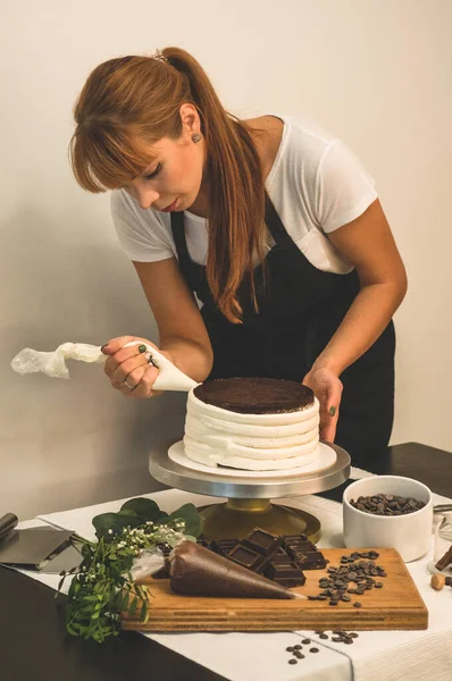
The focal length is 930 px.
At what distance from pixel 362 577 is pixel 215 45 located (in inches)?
61.5

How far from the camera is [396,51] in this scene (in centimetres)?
282

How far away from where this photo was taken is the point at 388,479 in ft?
4.94

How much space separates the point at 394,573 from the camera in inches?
51.0

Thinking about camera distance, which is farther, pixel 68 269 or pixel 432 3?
pixel 432 3

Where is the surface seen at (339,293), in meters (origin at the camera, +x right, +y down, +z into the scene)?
(0.26, -0.11, 2.11)

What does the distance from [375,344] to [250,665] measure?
1243 mm

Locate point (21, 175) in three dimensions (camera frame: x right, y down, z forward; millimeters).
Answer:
(-461, -372, 2082)

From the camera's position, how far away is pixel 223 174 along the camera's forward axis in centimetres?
178

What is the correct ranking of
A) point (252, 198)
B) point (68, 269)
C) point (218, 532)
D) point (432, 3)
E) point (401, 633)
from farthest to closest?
point (432, 3) → point (68, 269) → point (252, 198) → point (218, 532) → point (401, 633)

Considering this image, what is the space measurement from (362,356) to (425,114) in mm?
1073

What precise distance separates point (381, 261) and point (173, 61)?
583mm

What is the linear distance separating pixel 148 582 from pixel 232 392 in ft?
1.29

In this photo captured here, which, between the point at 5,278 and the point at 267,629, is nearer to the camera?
the point at 267,629

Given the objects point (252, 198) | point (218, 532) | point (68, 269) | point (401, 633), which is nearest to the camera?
point (401, 633)

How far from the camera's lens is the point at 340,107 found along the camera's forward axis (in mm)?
2695

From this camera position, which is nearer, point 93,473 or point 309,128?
point 309,128

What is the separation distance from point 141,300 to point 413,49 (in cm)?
124

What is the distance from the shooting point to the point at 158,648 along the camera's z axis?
3.78ft

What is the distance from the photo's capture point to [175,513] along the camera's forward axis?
4.67 feet

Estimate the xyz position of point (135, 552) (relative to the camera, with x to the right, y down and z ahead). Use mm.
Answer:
(-122, 287, 1253)

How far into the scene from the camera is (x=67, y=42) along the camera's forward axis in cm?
211

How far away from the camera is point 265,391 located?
5.16 feet
